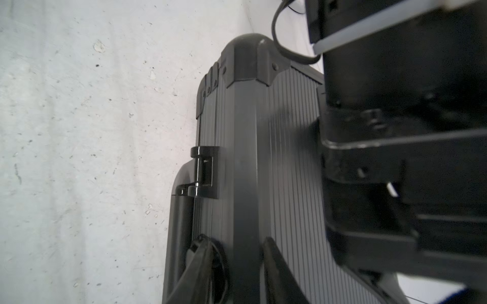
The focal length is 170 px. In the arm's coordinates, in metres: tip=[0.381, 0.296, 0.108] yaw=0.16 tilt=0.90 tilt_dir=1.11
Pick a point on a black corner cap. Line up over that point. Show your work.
Black corner cap: pixel (250, 60)
Where the gripper would land: (247, 250)
Offset right in the picture ≈ 0.000 m
Offset up in the picture ≈ 0.112 m
Picture right, in the arm's axes = (cos(yaw), sin(yaw)) = (cos(0.16), sin(0.16)) = (0.987, 0.159)
Picture up, in the arm's axes = (-sin(yaw), cos(yaw)) = (-0.159, 0.987)
Move = offset right × picture right + offset up × picture up = 0.000 × (0.987, 0.159) + 0.112 × (-0.159, 0.987) = (-0.018, 0.111) m
Target = tip + move = (0.381, 0.296) + (-0.018, 0.111) = (0.363, 0.407) m
Length of the move = √((-0.018)² + 0.111²) = 0.112 m
Lined up to begin with (within 0.02 m)? 0.112 ≥ 0.02, so no
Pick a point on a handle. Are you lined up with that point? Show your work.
Handle: pixel (182, 224)
Where the gripper would land: (247, 250)
Offset right in the picture ≈ -0.017 m
Offset up in the picture ≈ 0.007 m
Picture right, in the arm's axes = (cos(yaw), sin(yaw)) = (cos(0.16), sin(0.16)) = (0.987, 0.159)
Picture up, in the arm's axes = (-sin(yaw), cos(yaw)) = (-0.159, 0.987)
Move = offset right × picture right + offset up × picture up = -0.017 × (0.987, 0.159) + 0.007 × (-0.159, 0.987) = (-0.018, 0.004) m
Target = tip + move = (0.381, 0.296) + (-0.018, 0.004) = (0.363, 0.300) m
Length of the move = √((-0.018)² + 0.004²) = 0.018 m
Lined up (within 0.02 m)? 0.018 < 0.02, so yes
